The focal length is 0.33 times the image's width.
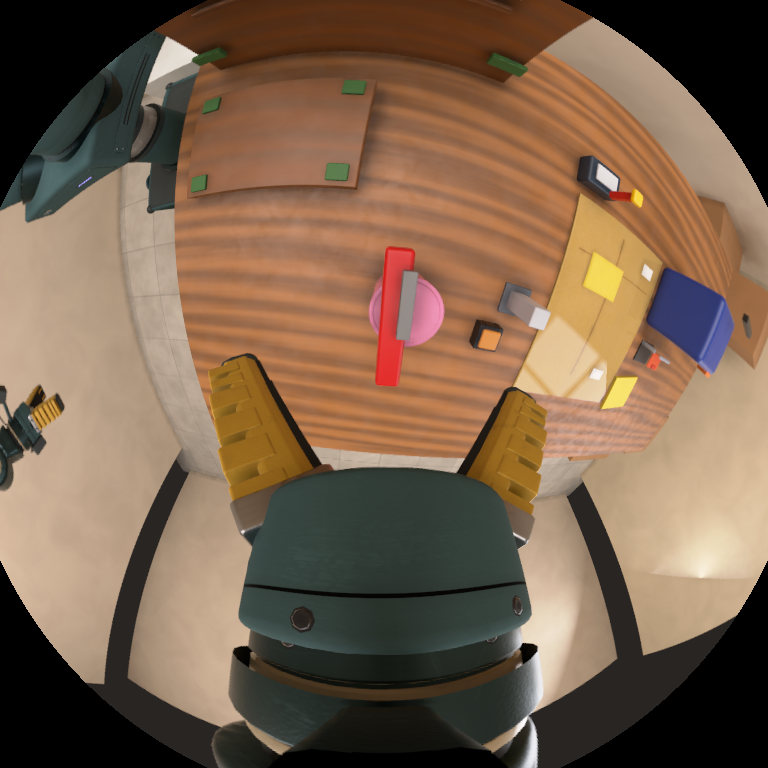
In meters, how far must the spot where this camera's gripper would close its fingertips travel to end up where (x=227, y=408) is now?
0.068

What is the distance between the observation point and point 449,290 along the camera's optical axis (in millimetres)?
414

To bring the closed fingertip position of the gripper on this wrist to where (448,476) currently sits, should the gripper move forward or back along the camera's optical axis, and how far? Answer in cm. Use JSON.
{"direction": "back", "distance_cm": 7.3}

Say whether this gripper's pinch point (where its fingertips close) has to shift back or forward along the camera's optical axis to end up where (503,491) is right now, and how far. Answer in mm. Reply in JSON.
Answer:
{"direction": "back", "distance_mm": 56}

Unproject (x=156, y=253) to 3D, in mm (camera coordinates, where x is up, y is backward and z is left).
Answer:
(734, -886, 1280)

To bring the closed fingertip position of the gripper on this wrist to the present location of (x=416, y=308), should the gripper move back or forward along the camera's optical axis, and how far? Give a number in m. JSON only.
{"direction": "forward", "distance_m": 0.217}

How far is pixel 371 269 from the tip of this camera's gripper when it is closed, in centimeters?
33.8

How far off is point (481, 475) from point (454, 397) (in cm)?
50.5

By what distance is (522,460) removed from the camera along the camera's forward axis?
2.95 inches

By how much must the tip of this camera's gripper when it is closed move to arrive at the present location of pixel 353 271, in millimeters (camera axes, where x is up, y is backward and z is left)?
(193, -276, 50)

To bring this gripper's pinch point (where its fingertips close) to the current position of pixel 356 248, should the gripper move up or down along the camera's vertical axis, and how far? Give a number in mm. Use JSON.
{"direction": "up", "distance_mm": 225}

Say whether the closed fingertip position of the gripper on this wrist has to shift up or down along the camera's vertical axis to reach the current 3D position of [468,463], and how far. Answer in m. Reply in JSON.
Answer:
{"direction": "down", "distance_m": 0.019}

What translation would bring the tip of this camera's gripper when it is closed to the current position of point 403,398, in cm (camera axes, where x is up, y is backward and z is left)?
(-2.6, -43.6, -4.3)

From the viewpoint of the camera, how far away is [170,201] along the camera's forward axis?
423 millimetres

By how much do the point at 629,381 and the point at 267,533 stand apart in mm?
915

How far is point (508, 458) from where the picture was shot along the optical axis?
7.3 cm

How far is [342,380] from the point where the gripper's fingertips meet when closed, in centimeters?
41.4

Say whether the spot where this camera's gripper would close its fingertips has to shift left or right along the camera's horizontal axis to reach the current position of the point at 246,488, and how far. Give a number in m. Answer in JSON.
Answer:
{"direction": "left", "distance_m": 0.033}

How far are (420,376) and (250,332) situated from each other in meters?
0.358

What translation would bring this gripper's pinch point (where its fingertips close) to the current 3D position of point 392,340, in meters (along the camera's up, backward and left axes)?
(0.064, -0.217, -0.012)
